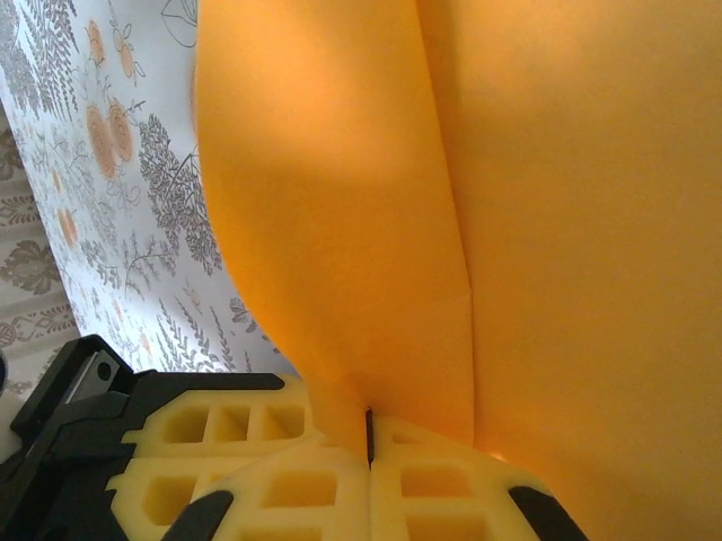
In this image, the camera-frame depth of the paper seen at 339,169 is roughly 74 mm.
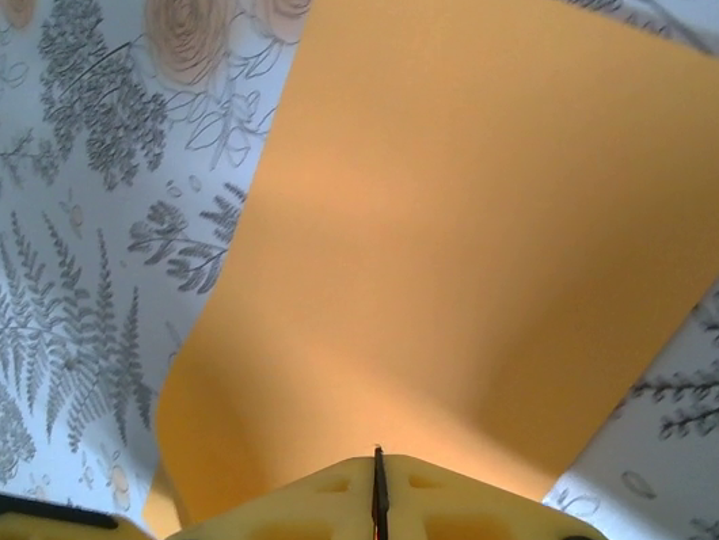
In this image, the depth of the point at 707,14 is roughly 77 mm.
